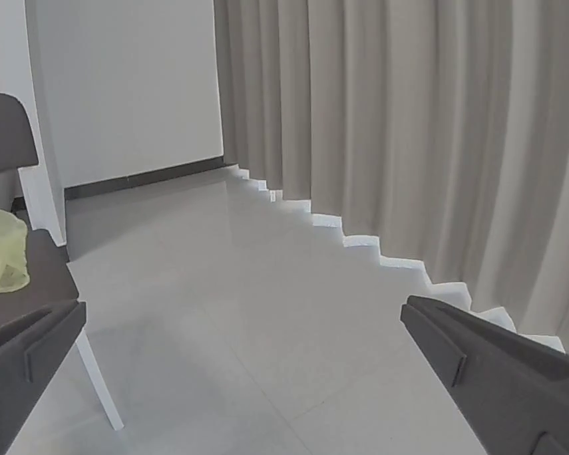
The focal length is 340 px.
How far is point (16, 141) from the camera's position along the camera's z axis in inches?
26.60

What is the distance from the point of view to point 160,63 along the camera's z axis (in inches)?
73.69

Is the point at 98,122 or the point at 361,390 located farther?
the point at 98,122

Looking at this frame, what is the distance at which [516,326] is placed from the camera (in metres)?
0.992

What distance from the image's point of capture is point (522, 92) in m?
0.761

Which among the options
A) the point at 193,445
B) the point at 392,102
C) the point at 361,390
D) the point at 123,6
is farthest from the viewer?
the point at 123,6

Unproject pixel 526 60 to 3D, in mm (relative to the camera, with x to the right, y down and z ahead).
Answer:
(631, -378, 719)

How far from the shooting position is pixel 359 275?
1352mm

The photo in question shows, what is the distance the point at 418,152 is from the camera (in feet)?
3.817

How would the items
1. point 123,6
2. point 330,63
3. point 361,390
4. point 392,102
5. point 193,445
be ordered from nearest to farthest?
1. point 193,445
2. point 361,390
3. point 392,102
4. point 330,63
5. point 123,6

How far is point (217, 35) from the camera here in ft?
6.466

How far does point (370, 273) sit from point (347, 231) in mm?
250

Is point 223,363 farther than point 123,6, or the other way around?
point 123,6

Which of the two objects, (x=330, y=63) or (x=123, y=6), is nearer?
(x=330, y=63)

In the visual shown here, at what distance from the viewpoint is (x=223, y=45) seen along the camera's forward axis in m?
1.986

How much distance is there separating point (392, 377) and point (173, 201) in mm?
1480

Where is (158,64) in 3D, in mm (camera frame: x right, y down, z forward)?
(-777, -983, 1864)

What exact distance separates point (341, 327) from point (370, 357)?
5.67 inches

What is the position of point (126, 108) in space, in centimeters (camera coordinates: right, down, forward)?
(-95.9, -69.5, 186.7)

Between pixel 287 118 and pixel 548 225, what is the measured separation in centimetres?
120.2

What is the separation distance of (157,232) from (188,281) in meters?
0.433

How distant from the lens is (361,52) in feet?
3.819

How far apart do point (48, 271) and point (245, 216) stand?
1.218 metres
